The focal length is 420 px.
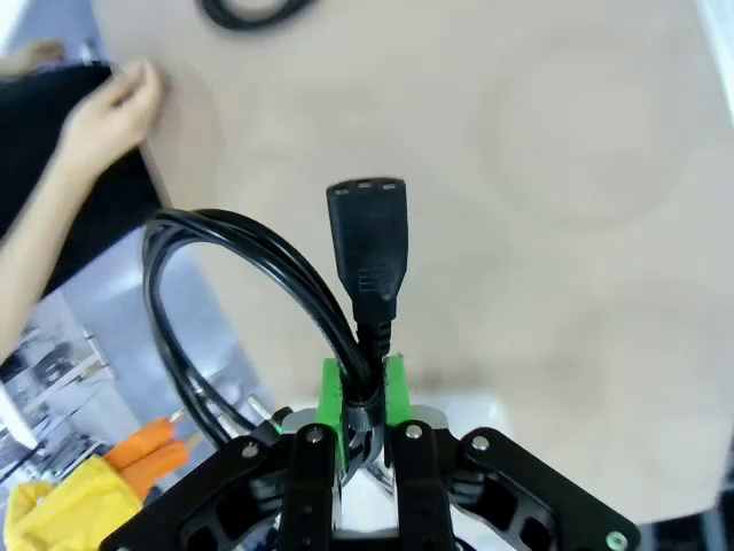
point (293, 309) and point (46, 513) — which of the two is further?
point (46, 513)

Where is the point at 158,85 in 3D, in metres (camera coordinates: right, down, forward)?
(-0.228, -0.217, 0.382)

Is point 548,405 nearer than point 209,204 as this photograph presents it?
Yes

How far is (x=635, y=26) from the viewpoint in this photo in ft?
0.748

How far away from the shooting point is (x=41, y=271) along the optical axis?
0.379 m

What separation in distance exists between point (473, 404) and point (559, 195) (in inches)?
9.46

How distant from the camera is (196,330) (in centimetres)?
201.8

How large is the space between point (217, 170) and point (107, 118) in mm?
143

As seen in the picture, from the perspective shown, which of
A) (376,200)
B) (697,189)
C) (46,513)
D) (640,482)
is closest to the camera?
(376,200)

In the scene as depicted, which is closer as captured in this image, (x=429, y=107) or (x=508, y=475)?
(x=508, y=475)

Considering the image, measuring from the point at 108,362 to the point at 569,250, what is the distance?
126.69 inches

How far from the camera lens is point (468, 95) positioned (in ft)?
1.005

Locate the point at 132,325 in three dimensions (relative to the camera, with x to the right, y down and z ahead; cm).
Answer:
(-144.8, 26.4, 228.7)

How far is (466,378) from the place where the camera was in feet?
1.395

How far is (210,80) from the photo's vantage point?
1.257ft

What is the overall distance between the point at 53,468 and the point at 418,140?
4151 millimetres

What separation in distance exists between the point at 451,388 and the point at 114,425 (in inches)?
146.50

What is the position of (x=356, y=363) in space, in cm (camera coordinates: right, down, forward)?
(-0.3, 2.7, 13.7)

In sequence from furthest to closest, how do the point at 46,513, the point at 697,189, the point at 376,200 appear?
the point at 46,513 → the point at 697,189 → the point at 376,200

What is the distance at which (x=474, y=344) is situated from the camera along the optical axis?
1.330ft

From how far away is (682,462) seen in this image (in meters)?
0.360

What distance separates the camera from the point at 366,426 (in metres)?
0.144

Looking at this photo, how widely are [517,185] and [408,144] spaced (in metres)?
0.099
